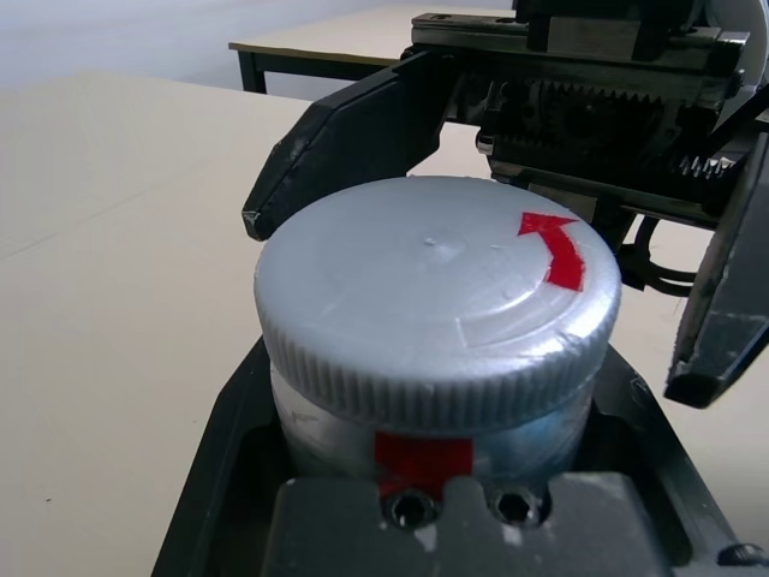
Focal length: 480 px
### To tow the red arrow closer to the centre of the photo, which side of it should the rope be tied to, right or left?
Left.

### Two claims: the grey cap located at (430, 305) is to the left of the red arrow, or the grey cap located at (430, 305) is to the right of the red arrow, from the camera's view. Which direction appears in the false claim: left or right?
Right.

